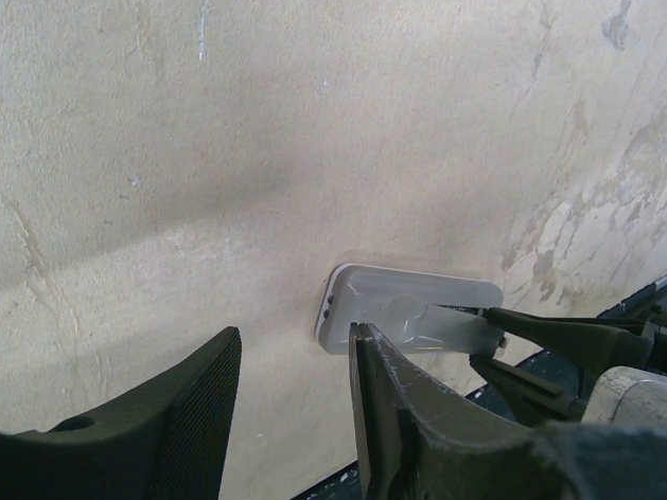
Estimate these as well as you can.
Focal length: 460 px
Looking at this photo, what's the depth of point 456,179?

26.9 centimetres

Less than 56 centimetres from the camera: is that where point 295,265 is? Answer yes or no.

yes

how far is point 456,179 from point 295,265 in real life

11.2 centimetres

please estimate depth for point 540,408

21.2 centimetres

